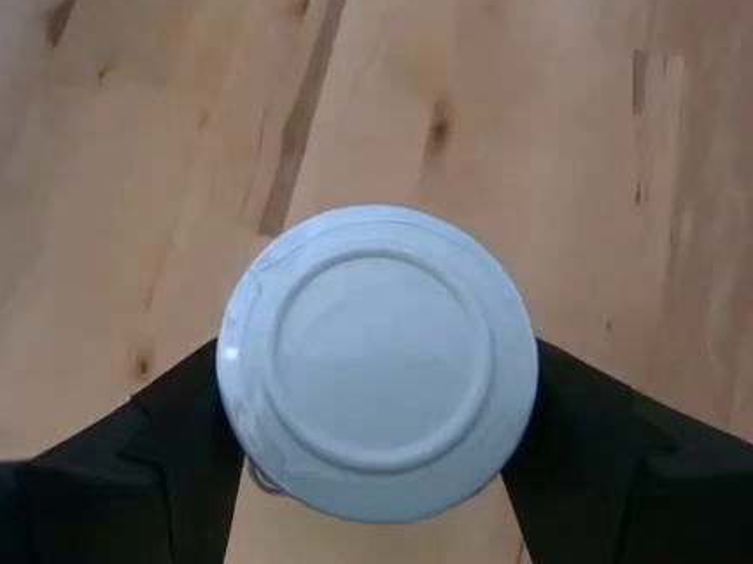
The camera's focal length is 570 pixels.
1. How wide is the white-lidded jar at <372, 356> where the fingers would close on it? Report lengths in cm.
4.4
